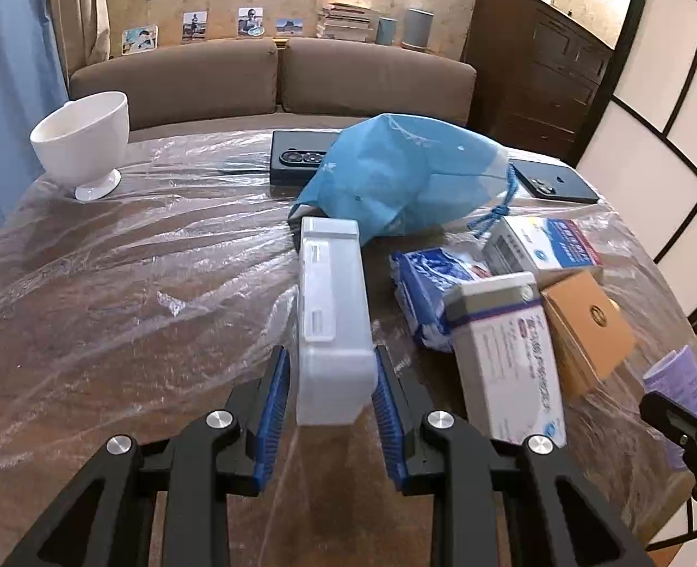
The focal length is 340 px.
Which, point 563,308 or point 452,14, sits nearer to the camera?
point 563,308

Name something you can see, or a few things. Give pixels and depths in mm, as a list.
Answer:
- plastic-covered table (113, 272): 178 mm
- white plastic box (331, 316): 110 mm

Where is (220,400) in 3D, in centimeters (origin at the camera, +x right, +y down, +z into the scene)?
(-6.1, 5.7, 14.7)

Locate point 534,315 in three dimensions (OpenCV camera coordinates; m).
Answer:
(0.090, 0.016, 0.144)

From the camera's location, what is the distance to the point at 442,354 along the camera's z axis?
7.15 inches

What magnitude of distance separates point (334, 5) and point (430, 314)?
1536 millimetres

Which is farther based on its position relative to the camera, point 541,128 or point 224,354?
point 541,128

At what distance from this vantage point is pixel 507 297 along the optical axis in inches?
5.65

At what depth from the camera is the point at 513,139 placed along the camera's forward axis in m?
1.48

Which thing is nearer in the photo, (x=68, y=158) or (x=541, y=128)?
(x=68, y=158)

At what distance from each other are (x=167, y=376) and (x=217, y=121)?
1.29 metres

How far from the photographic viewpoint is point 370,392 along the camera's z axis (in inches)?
4.09

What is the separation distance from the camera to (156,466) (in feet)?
0.20

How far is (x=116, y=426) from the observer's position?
0.12 m

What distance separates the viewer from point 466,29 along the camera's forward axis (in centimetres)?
133.8

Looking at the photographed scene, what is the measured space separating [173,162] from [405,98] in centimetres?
132.8

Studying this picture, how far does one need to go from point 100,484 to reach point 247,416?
0.04 m

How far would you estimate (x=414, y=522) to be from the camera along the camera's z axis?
12.5 cm
